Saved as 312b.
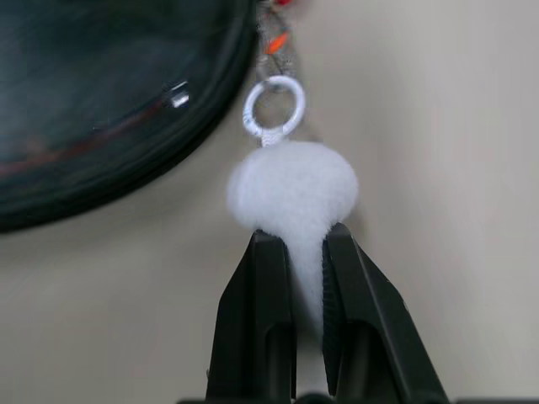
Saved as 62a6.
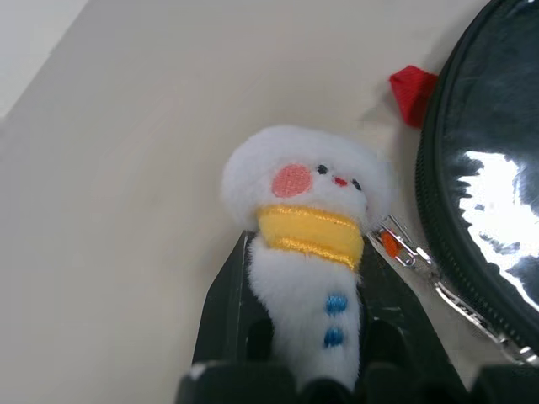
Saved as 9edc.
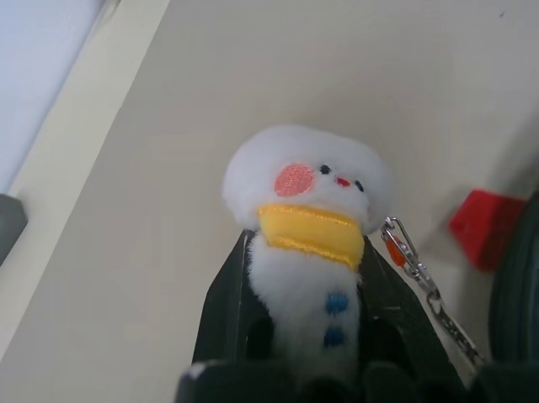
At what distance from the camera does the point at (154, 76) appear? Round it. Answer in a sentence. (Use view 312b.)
The camera is separated from the point at (154, 76) by 5 in.
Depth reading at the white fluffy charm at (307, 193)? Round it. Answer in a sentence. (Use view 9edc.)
The estimated depth of the white fluffy charm at (307, 193) from the camera is 3 in.
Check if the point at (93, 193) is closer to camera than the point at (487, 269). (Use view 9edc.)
No
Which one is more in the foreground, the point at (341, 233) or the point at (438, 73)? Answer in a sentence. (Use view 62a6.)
Of the point at (341, 233) and the point at (438, 73), nearest the camera position is the point at (341, 233).
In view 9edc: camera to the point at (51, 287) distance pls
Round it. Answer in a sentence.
The distance between the lens and the point at (51, 287) is 11 in.
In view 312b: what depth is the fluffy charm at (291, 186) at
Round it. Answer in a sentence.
Along the camera's viewing axis, the fluffy charm at (291, 186) is 3 in out.
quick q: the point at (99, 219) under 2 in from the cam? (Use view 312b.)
No
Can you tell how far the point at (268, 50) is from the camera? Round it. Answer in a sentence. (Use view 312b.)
Seen from the camera, the point at (268, 50) lies at a depth of 5 in.
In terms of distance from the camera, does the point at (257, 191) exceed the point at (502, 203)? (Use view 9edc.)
No
